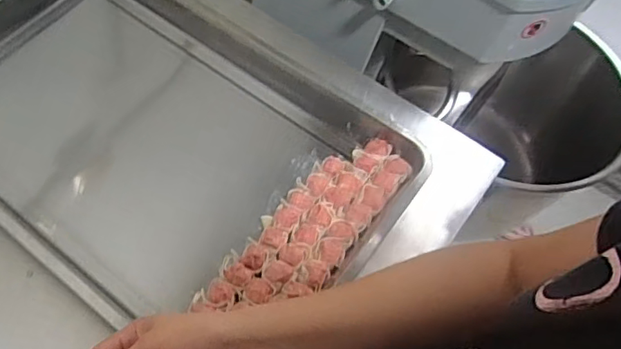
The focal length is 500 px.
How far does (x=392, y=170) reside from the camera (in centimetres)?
62.1

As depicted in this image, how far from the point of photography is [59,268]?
469mm

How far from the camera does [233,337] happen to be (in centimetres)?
35.3

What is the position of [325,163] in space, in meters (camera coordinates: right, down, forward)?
(0.012, -0.011, 0.612)

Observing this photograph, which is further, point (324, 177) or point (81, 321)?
point (324, 177)

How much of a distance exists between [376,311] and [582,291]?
5.96 inches

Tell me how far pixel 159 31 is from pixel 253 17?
0.14m

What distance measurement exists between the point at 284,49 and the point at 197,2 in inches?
5.52

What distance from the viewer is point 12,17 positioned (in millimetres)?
643

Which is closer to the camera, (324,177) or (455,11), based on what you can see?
(324,177)

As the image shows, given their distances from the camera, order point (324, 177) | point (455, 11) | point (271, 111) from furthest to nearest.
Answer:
point (455, 11) → point (271, 111) → point (324, 177)

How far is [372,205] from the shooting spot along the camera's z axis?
23.49 inches

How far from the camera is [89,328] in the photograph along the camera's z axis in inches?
19.32

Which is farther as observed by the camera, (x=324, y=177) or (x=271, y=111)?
(x=271, y=111)

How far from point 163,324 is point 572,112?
105.0cm

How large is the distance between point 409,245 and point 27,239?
0.42 m

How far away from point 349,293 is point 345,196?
0.22 metres

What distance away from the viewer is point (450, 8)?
0.80 meters

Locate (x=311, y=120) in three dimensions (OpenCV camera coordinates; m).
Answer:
(-0.005, -0.068, 0.671)

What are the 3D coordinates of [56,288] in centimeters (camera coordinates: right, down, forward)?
(-27.8, 12.5, 50.3)

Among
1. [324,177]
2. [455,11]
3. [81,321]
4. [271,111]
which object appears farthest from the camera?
[455,11]

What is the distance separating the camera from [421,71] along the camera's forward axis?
1.29 m

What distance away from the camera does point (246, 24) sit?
26.66 inches
